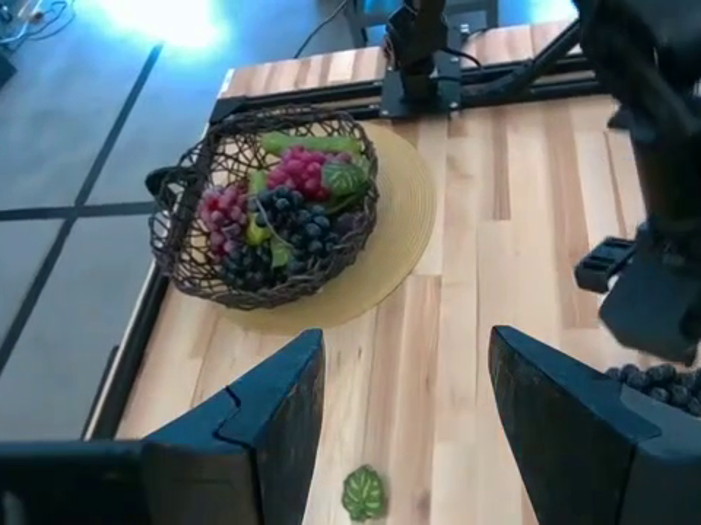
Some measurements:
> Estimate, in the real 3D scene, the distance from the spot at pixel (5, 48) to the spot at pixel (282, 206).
~3875 millimetres
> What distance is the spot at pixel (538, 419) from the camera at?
~82 millimetres
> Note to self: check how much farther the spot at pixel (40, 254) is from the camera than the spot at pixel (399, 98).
~1373 millimetres
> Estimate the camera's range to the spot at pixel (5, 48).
~3319 millimetres
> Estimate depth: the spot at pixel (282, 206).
~555 millimetres
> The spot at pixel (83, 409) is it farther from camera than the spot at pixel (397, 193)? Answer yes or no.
yes
